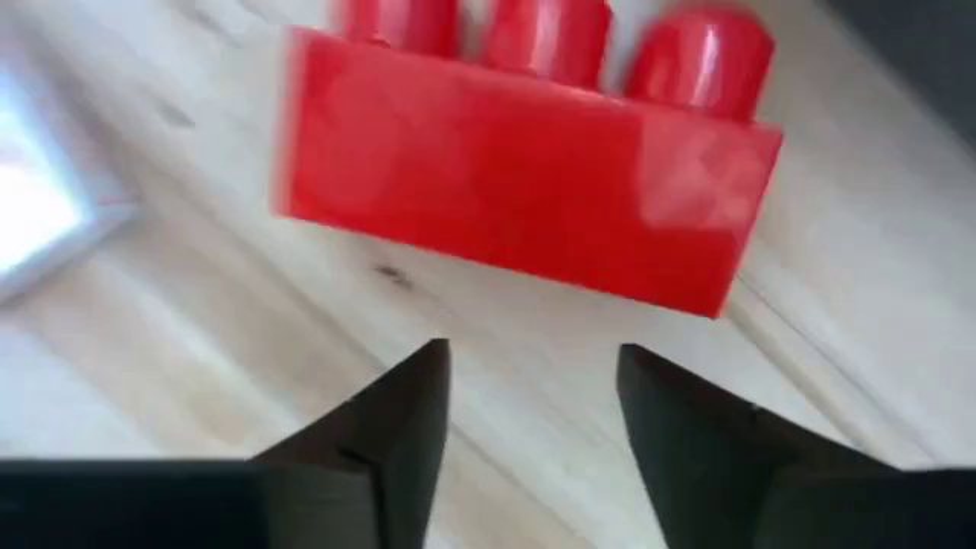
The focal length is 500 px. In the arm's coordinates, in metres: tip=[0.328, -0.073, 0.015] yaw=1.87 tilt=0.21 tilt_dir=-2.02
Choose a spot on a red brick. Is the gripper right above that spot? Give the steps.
Red brick: at (525, 145)
Spot straight below the gripper: (541, 322)
Gap right in the picture: about -0.003 m
Gap up in the picture: about 0.046 m
Picture right, in the arm's axes = (cos(yaw), sin(yaw)) = (cos(1.87), sin(1.87)) = (-0.295, 0.956)
Picture up, in the arm's axes = (-sin(yaw), cos(yaw)) = (-0.956, -0.295)
Move = gap right * picture right + gap up * picture up = -0.003 * (-0.295, 0.956) + 0.046 * (-0.956, -0.295) = (-0.043, -0.016) m
Goal = tip + move = (0.328, -0.073) + (-0.043, -0.016) = (0.285, -0.089) m
Length of the move = sqrt((-0.043)^2 + (-0.016)^2) = 0.046 m
Lined up (within 0.02 m)? 0.046 >= 0.02, so no
